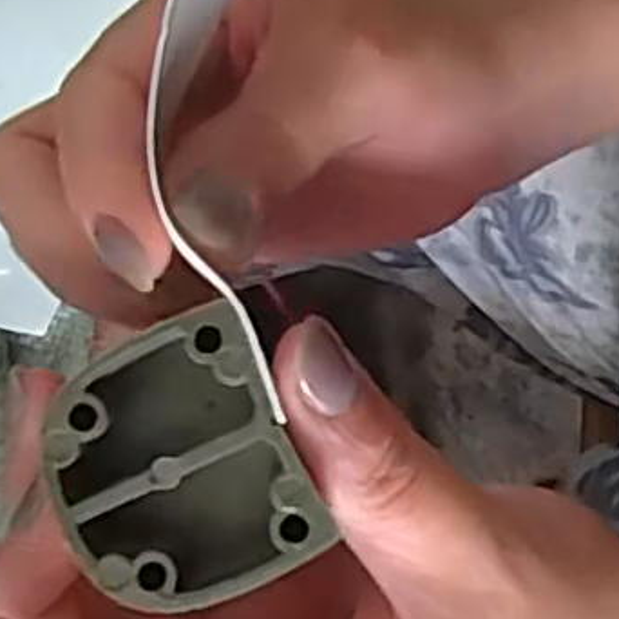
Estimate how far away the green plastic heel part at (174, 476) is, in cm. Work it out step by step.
Opposite edges: (116, 344), (236, 599)
Physical size ~ 4.8 cm
Size in the image = sqrt((236 - 116)**2 + (599 - 344)**2) = 282 px
Focal length ~ 1050 px
Distance from the camera = focal length * physical size / size in the image = 1050 * 4.8 / 282 = 17.9 cm
